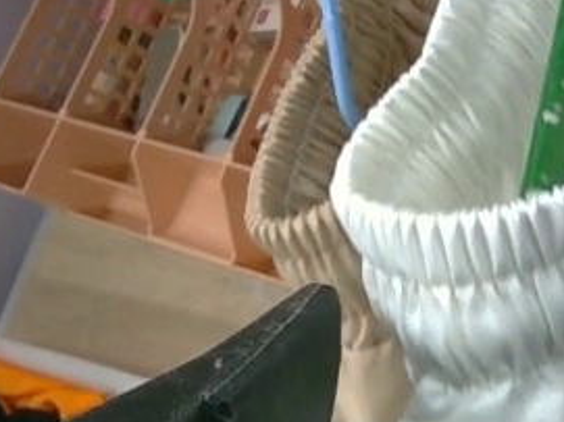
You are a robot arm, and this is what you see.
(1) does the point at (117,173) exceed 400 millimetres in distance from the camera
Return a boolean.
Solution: true
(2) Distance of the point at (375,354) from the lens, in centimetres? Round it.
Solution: 21 centimetres
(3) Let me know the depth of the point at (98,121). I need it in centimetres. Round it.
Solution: 76 centimetres
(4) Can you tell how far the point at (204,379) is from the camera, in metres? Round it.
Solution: 0.11 metres
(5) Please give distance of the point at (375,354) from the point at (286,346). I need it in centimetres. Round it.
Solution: 9 centimetres
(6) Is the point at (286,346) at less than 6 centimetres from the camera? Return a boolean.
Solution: false
